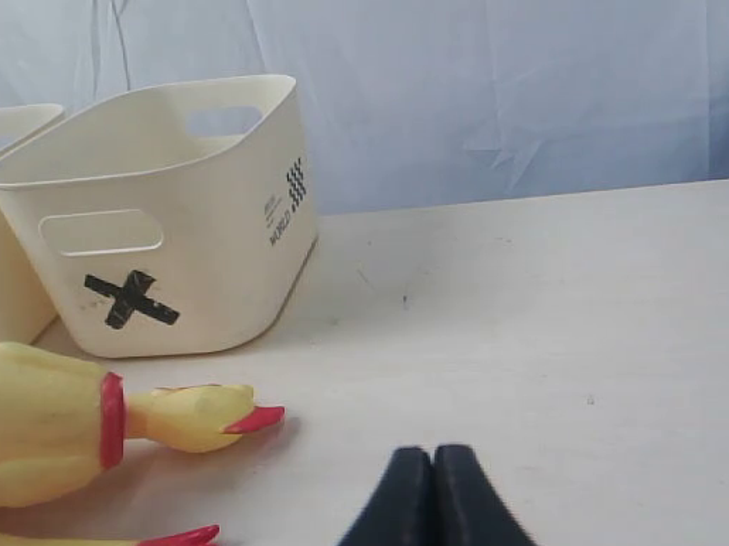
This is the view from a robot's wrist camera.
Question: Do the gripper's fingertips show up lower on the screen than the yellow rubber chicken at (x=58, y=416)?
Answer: Yes.

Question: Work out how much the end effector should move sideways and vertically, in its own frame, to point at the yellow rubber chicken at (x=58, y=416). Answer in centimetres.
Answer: 17.6cm left, 9.3cm down.

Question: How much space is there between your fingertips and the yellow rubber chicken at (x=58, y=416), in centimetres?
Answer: 28.1cm.

